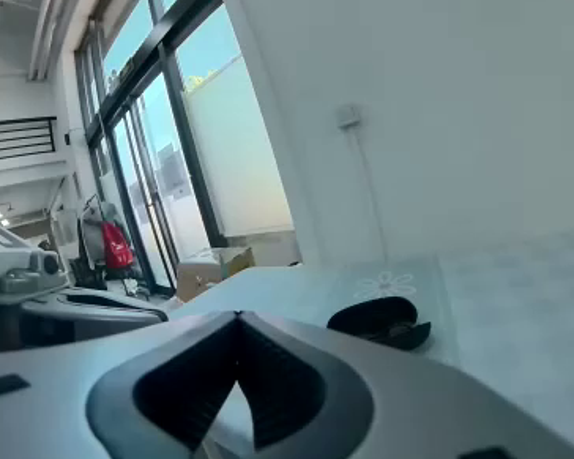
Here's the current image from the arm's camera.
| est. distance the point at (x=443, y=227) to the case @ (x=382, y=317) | 59.0 cm |
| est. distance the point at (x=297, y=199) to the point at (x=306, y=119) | 35.5 cm |
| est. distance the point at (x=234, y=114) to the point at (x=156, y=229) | 158.4 cm |
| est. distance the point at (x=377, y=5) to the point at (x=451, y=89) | 41.5 cm |
